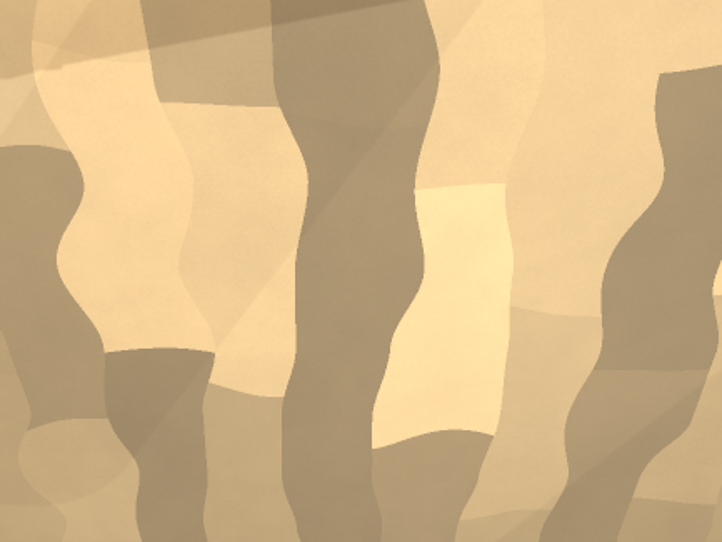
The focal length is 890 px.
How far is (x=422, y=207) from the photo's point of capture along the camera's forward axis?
0.824ft

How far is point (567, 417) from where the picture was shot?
1.009 feet

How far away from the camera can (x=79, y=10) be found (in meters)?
0.211

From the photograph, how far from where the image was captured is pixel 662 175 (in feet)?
0.812

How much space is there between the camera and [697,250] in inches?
10.40

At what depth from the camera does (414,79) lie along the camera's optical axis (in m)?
0.226

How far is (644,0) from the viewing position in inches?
8.50

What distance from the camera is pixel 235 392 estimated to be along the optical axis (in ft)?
0.973

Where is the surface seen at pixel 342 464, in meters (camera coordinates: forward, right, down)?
(0.321, -0.007, 0.069)

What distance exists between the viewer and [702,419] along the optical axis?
30.9cm
